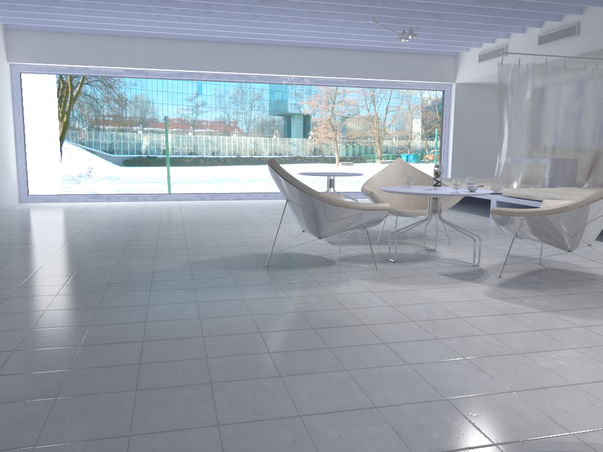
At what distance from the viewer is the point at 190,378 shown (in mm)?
1866

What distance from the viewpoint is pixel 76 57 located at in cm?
754

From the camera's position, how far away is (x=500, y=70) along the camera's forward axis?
20.1 feet

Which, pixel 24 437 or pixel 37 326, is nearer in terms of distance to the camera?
pixel 24 437

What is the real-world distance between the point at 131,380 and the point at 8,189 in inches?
256

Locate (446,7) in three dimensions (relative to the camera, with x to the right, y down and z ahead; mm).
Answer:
(1711, -2588, 6179)

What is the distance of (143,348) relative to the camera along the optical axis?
215 centimetres

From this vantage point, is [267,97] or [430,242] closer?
[430,242]

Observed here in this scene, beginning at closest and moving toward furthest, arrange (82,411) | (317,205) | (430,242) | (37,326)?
(82,411)
(37,326)
(317,205)
(430,242)

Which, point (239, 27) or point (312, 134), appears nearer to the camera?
point (239, 27)

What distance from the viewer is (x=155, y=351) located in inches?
83.4

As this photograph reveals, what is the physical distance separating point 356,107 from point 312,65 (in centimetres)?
231

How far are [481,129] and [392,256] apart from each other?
19.9 ft

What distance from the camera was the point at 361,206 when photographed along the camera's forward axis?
339 cm

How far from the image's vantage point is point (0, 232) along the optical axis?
5025 millimetres

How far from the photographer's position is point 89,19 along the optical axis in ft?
22.5

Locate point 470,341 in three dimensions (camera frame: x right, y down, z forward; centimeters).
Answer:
(73, 50, 226)

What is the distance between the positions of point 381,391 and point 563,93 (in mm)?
5820

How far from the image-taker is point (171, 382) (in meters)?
1.84

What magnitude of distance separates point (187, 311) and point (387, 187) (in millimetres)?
2049

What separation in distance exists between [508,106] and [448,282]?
3.72 metres

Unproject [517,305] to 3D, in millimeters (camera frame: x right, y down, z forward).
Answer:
(1158, 428, 2801)

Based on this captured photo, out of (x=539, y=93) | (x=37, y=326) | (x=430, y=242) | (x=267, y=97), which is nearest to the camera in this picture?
(x=37, y=326)
